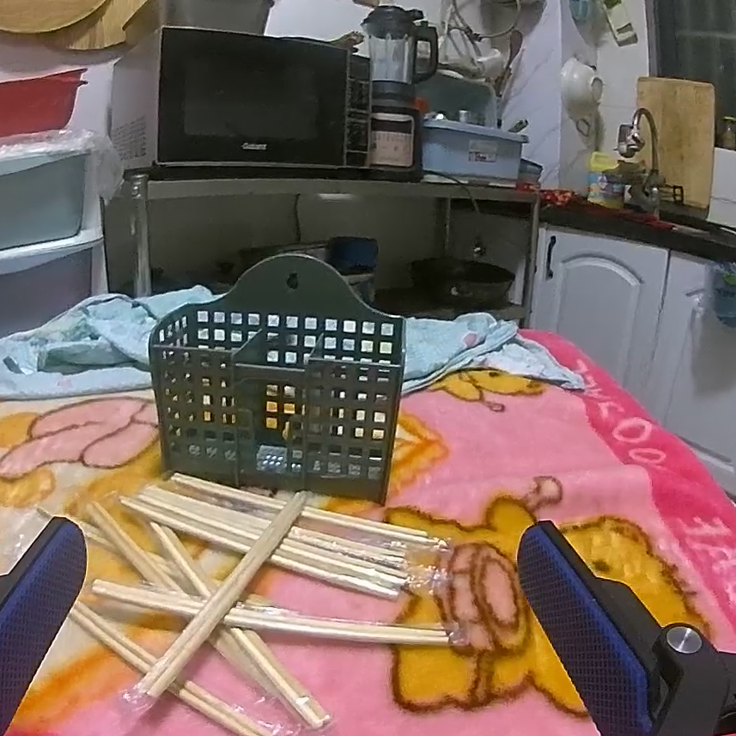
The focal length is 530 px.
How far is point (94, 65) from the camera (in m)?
0.99
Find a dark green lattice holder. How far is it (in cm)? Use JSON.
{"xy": [282, 400], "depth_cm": 37.9}
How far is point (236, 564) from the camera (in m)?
0.31
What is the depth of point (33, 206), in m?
0.76
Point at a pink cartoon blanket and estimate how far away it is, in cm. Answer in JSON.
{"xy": [694, 503], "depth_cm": 34.1}
